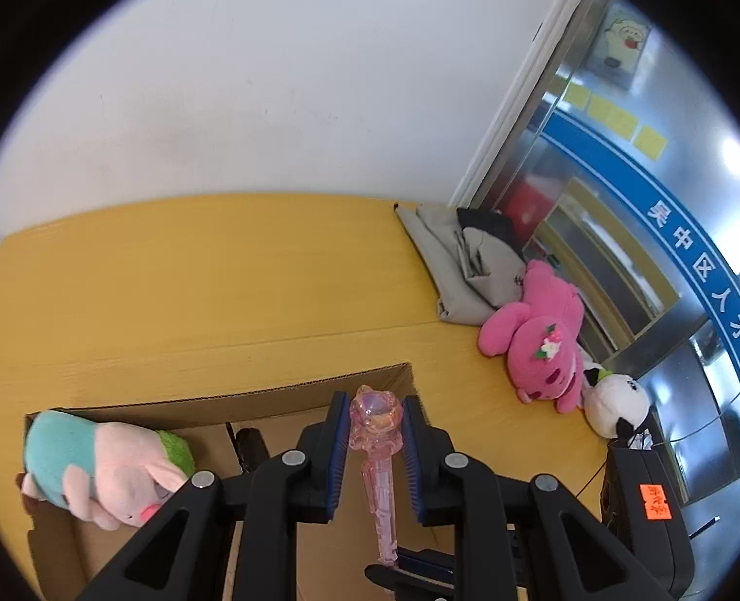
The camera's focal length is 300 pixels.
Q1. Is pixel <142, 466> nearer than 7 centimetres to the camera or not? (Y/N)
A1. N

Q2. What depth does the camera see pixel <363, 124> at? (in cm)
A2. 57 centimetres

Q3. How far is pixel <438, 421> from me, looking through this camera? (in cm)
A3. 37 centimetres

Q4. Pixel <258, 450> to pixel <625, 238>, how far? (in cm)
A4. 80 centimetres

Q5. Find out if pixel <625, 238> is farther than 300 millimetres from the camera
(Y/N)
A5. Y

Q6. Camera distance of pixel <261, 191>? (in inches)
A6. 24 inches

